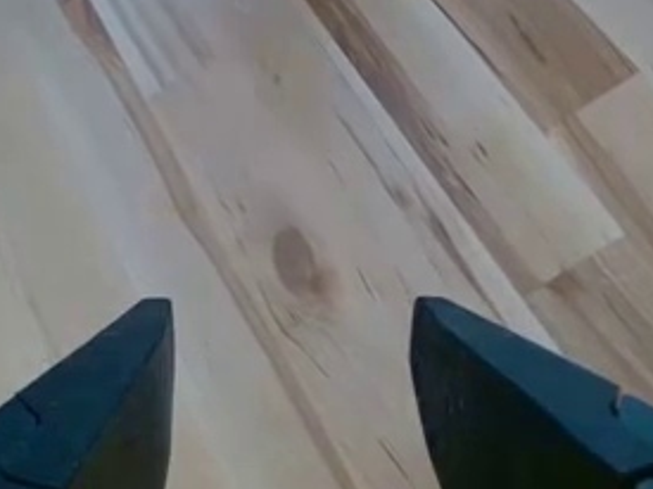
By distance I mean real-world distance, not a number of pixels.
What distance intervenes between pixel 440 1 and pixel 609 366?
0.541 ft

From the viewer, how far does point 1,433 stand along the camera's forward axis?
0.211 ft

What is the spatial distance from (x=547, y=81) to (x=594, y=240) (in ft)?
0.222

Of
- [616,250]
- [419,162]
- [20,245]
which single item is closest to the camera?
[616,250]

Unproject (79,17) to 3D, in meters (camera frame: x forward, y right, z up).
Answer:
(0.379, -0.128, 0.117)

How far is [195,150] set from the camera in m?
0.343

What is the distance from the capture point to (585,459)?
68 mm

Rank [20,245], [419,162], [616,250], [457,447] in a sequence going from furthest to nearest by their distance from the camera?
1. [20,245]
2. [419,162]
3. [616,250]
4. [457,447]

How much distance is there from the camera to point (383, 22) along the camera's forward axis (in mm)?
341

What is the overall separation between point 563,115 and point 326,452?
6.29 inches

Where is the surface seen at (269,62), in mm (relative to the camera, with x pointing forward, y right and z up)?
(347, -27, 83)

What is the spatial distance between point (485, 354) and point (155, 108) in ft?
0.961

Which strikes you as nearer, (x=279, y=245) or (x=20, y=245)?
(x=279, y=245)

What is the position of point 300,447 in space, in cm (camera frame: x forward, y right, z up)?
(29.9, -1.1, -7.7)

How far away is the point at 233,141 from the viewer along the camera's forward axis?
0.341 m

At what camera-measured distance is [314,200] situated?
32.5 cm

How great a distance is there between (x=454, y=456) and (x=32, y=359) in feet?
0.916

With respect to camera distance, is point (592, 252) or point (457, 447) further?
point (592, 252)

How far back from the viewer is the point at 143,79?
1.180 ft

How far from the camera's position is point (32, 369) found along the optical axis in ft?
1.083

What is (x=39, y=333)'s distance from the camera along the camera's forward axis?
0.335m

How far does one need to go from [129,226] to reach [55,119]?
2.91 inches

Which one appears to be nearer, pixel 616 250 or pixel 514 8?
pixel 616 250
